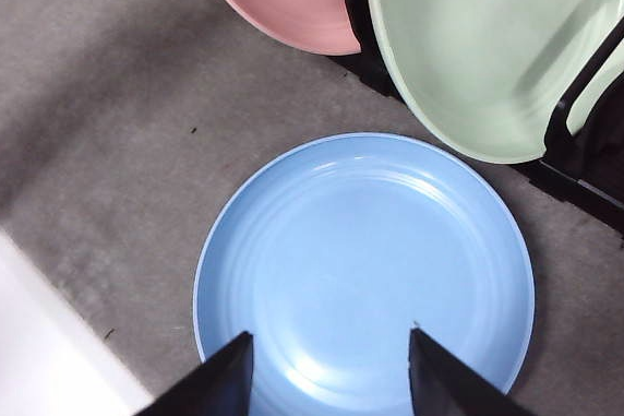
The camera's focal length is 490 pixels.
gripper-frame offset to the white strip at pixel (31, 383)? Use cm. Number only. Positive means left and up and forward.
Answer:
(+20.3, -14.8, +17.2)
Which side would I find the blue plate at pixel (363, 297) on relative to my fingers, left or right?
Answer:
right
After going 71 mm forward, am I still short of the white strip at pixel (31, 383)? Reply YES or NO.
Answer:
YES.
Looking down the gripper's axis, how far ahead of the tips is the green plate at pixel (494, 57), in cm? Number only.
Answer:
20.2
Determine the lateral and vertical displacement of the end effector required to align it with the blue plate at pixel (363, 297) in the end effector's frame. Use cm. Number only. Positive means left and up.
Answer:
(-2.2, -7.8)
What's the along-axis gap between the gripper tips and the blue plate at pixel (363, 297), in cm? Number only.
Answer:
16.5
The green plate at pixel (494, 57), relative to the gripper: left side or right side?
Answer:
right
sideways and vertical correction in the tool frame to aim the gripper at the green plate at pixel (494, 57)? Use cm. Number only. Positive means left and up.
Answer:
(-9.7, +6.1)
